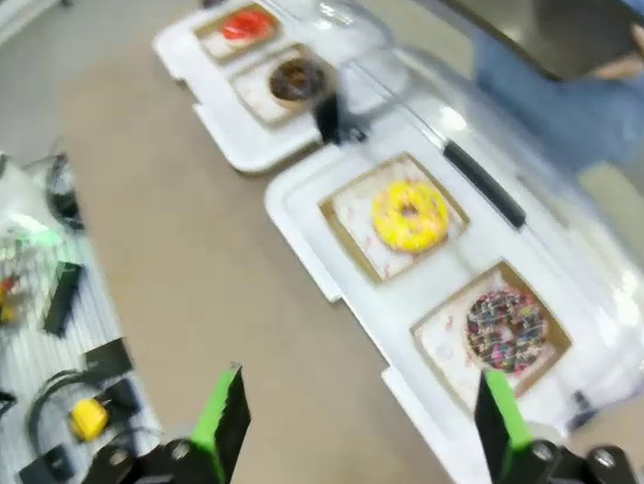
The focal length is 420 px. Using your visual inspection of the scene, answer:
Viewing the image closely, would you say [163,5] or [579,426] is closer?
[579,426]

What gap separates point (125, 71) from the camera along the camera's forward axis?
758mm

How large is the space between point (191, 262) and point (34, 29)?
378.6 cm

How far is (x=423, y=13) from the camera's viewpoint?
2.052 meters

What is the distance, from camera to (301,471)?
41.2 cm

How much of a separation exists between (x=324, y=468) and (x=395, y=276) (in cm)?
23.4

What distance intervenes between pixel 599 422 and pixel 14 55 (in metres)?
4.117

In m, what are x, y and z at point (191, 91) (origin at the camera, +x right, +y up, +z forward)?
(-0.231, 0.267, 0.692)

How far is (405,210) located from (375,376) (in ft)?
0.647

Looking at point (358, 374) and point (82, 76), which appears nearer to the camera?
point (358, 374)

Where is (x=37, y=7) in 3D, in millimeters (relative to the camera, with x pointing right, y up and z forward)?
(-2697, 2234, 2891)

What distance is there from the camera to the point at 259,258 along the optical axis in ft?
1.747

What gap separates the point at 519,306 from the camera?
0.417 m

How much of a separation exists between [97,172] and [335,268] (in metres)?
0.453

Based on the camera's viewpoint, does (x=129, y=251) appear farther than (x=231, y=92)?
No

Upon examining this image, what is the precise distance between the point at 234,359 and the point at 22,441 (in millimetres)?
534

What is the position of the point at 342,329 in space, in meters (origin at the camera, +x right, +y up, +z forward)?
(0.024, -0.100, 0.478)

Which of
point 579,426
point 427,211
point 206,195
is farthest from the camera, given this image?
point 206,195

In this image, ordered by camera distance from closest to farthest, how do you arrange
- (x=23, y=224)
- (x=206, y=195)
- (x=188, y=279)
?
(x=188, y=279) < (x=206, y=195) < (x=23, y=224)

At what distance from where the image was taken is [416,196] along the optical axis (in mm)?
499

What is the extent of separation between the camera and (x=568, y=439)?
0.381 metres

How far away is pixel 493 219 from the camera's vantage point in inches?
20.00

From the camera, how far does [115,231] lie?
1.920 ft
